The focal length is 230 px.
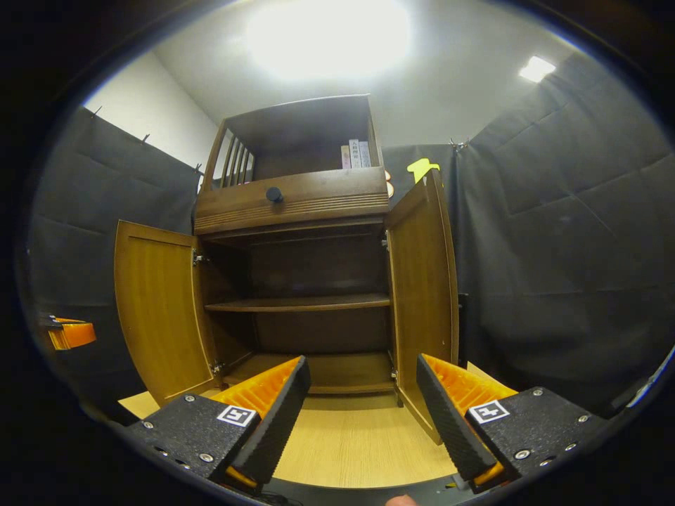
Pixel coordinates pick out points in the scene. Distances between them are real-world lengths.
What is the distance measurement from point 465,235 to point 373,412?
1011mm

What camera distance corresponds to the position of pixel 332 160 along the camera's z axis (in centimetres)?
88.1

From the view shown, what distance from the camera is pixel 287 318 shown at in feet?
2.876

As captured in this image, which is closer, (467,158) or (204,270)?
(204,270)

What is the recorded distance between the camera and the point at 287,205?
554mm

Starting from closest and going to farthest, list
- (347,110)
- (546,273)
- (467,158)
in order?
(546,273) < (347,110) < (467,158)

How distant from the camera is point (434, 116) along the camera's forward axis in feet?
4.199

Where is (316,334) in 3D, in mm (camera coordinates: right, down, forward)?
(-93, 374, 857)

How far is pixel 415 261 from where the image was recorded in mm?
369

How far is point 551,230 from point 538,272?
0.175 m

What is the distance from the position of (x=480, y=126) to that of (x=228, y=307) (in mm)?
1769

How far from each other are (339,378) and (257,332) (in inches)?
18.05

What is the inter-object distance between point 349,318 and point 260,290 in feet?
1.250

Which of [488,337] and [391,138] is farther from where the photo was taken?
[391,138]

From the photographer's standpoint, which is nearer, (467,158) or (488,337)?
(488,337)

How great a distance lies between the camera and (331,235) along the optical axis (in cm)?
72.0

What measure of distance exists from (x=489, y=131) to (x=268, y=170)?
1121 millimetres

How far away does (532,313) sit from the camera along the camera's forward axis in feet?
1.758

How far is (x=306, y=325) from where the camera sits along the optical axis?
86.6 centimetres

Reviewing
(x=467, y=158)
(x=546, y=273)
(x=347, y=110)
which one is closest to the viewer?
(x=546, y=273)

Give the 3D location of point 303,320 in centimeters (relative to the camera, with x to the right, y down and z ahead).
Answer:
(-14.2, 30.6, 86.9)

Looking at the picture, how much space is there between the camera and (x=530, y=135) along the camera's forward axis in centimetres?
52.8

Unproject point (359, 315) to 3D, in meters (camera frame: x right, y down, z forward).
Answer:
(0.083, 0.279, 0.848)
